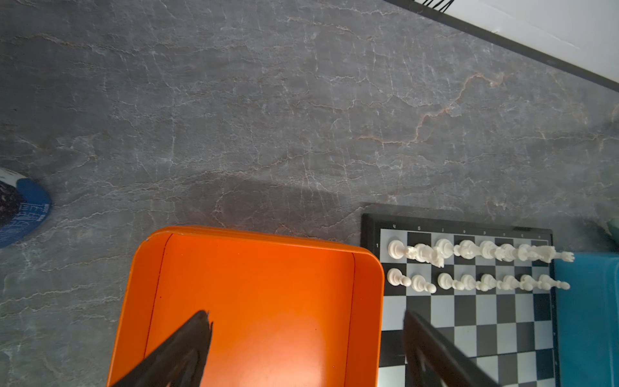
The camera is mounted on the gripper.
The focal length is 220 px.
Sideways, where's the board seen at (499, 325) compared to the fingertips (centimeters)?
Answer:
right 23.0
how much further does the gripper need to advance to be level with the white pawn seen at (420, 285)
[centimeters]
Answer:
10.0
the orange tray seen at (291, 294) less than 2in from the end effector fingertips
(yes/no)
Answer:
No.
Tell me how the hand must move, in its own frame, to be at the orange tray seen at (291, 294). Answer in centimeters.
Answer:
left 1.4, then down 8.8, then forward 8.8
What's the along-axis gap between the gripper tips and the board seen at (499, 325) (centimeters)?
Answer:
10.1
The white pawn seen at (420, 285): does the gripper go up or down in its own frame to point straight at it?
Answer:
down
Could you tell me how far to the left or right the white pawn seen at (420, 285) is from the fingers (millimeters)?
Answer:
right 119
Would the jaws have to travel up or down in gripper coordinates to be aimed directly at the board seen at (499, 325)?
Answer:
down
